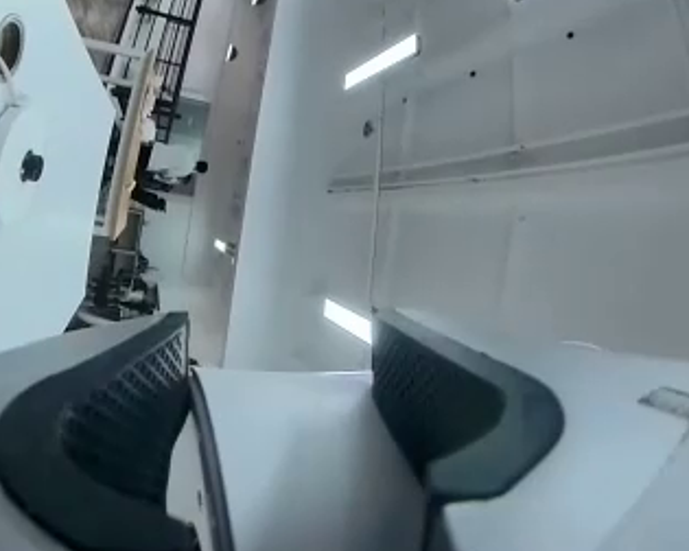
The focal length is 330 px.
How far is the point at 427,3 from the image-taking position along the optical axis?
9.603 ft

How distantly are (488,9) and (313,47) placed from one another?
245.7cm

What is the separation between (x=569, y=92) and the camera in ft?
6.284

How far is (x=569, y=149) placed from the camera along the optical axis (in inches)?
73.32

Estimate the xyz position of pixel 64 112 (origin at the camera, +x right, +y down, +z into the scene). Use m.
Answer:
(-0.379, -0.195, 0.309)

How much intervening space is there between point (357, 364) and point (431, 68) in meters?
3.147

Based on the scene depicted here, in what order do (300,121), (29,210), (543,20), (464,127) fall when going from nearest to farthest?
1. (29,210)
2. (543,20)
3. (464,127)
4. (300,121)

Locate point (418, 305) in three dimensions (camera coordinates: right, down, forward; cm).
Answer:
(65.6, 27.2, 309.4)

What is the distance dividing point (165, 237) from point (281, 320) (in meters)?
2.836

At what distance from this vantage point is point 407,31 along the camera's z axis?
323.0 cm

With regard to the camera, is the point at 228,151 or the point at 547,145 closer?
the point at 547,145

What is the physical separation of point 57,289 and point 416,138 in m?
3.318

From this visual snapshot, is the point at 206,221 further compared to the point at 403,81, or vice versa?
the point at 206,221

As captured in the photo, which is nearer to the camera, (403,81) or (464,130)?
(464,130)

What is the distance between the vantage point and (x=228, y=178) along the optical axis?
4.893 m

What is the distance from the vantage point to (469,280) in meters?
2.667

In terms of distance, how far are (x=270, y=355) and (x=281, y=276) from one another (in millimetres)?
1052

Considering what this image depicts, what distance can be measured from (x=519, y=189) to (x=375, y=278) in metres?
1.740

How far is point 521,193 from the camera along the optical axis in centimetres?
223.3

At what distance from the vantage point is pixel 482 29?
95.30 inches

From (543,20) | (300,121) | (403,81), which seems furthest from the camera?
(300,121)

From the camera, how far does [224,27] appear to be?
399.3 cm

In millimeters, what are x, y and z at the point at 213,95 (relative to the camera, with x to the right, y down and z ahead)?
(-2008, -2720, 4290)
